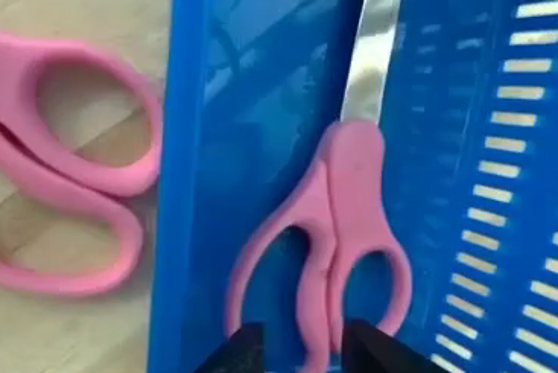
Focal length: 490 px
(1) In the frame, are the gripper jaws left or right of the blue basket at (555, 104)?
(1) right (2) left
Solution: (2) left
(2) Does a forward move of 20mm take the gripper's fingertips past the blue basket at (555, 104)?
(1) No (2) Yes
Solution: (1) No
